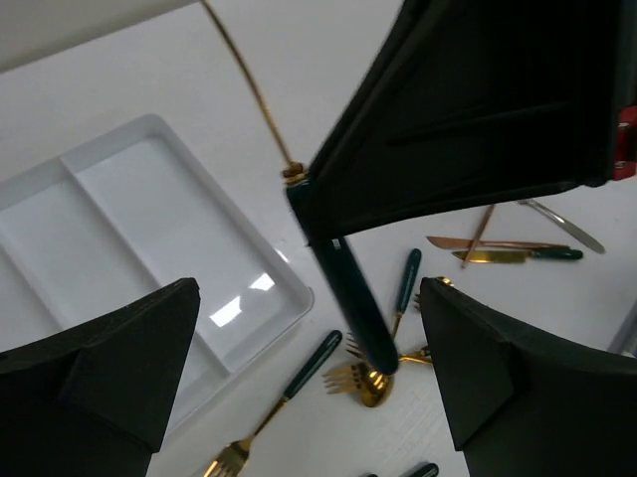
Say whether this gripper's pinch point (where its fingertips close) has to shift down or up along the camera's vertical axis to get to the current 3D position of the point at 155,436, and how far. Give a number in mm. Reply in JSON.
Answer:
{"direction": "down", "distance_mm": 40}

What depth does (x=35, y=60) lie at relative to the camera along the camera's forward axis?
0.43 meters

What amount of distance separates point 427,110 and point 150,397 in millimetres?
113

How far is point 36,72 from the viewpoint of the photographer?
42.2 centimetres

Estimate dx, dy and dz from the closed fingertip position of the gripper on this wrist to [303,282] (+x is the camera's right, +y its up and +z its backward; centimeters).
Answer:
(-1.3, -2.3, -24.3)

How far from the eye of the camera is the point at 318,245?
4.71 inches

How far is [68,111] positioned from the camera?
41.6 centimetres

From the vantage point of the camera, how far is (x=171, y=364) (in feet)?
0.41

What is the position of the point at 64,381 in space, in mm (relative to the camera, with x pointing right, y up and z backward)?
(-49, -26, -73)

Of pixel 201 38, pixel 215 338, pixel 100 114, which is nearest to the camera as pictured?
pixel 215 338

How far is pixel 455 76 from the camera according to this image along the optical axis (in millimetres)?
108

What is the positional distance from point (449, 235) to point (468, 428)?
1.343ft

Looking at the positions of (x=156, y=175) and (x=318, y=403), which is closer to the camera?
(x=318, y=403)

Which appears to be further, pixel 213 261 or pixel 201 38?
pixel 201 38

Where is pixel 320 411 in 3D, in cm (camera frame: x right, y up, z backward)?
(0.0, -16.2, -37.4)

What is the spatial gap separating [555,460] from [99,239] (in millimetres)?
403

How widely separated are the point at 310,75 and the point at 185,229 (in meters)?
0.27

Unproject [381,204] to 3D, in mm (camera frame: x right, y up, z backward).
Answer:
(18, 12, -118)

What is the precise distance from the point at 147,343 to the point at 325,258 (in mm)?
56

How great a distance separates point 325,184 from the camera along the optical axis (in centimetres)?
11.3

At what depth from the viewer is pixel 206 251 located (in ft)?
1.30

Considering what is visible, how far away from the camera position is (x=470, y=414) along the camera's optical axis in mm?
98

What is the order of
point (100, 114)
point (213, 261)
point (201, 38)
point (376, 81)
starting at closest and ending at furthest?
point (376, 81) < point (213, 261) < point (100, 114) < point (201, 38)

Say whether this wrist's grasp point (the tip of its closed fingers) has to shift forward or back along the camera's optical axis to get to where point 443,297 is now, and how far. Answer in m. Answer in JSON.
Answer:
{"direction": "back", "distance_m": 0.031}

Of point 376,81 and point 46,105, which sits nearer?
point 376,81

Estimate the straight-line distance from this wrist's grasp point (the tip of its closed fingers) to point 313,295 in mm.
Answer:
245

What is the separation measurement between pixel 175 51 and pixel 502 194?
489 millimetres
